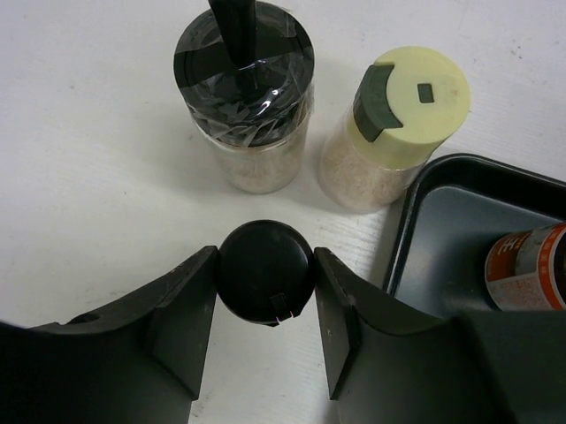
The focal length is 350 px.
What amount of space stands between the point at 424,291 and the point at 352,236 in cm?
6.2

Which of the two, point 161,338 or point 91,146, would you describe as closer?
point 161,338

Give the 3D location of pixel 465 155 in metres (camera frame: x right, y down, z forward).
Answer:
(0.126, -0.041, 0.229)

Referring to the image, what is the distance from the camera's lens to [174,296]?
0.092 meters

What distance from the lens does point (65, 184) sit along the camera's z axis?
0.830ft

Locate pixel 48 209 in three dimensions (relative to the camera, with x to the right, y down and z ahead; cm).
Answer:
(-16.7, -0.5, 24.9)

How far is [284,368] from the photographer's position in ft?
0.743

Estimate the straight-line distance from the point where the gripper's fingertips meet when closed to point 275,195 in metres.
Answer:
0.105

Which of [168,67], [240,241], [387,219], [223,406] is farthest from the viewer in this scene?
[168,67]

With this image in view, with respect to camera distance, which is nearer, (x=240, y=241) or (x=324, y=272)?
(x=324, y=272)

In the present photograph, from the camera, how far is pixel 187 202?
0.249 m

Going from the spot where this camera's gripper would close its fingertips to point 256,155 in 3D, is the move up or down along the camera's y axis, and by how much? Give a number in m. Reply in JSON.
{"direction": "up", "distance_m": 0.048}

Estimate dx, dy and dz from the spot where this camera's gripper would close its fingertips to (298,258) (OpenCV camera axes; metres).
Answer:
(0.013, 0.000, -0.015)

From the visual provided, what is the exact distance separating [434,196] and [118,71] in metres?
0.261

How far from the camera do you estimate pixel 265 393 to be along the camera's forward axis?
8.81 inches

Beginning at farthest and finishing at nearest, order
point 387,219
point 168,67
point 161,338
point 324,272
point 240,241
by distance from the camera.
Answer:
point 168,67 → point 387,219 → point 240,241 → point 324,272 → point 161,338

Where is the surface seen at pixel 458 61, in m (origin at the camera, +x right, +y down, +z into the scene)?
(0.143, -0.122, 0.268)

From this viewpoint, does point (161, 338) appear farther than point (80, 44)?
No

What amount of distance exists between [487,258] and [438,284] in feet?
0.121

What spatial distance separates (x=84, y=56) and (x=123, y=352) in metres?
0.290

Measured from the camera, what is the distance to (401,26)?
10.81 inches

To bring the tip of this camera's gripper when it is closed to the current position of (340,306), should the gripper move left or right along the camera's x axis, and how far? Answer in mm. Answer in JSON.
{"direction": "right", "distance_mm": 20}

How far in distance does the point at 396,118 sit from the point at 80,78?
24.9 cm

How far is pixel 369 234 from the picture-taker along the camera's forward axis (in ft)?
0.797

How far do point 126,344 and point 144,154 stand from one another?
0.218 m

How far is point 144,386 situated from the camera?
2.80 inches

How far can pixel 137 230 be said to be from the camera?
0.246m
